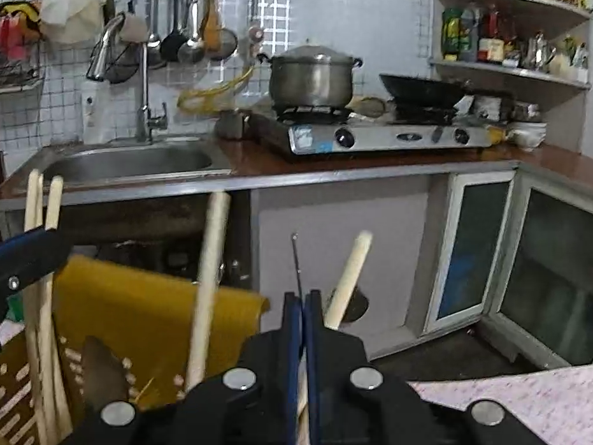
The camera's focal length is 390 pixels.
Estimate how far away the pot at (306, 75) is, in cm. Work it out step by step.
Actual size ≈ 22.9 cm
Edges: (270, 77), (352, 76)
Apparent size = √((352 − 270)² + (77 − 76)²) = 82 px
Distance from the camera = focal length × actual size ÷ apparent size = 390 × 22.9 ÷ 82 = 108.9 cm
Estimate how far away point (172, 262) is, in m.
1.181
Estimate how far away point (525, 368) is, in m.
1.177
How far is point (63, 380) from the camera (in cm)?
17.5
